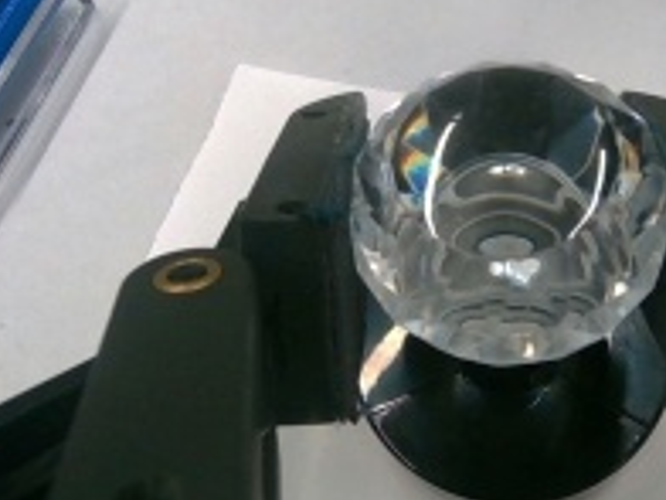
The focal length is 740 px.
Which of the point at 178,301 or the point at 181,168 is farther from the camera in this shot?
the point at 181,168

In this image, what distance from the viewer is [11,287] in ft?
0.516

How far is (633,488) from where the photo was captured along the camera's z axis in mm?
117

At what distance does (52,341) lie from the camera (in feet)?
0.494

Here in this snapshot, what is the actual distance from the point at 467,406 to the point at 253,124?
0.085 m

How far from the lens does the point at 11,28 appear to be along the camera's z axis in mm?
168

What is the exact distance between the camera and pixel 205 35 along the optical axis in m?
0.177

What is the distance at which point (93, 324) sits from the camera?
0.150m

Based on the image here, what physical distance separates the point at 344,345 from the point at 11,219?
104mm

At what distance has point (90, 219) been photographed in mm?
161

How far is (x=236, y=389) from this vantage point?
0.064 m

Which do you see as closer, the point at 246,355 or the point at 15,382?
the point at 246,355

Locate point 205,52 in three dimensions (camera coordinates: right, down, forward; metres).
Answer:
(-0.029, -0.045, 0.174)

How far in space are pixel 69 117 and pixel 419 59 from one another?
0.078 meters

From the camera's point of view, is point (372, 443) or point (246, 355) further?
point (372, 443)

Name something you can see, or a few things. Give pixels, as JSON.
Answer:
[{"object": "stamp", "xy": [507, 250]}]

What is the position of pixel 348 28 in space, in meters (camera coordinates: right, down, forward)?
(0.004, -0.051, 0.169)

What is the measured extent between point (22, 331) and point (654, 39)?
14.3cm
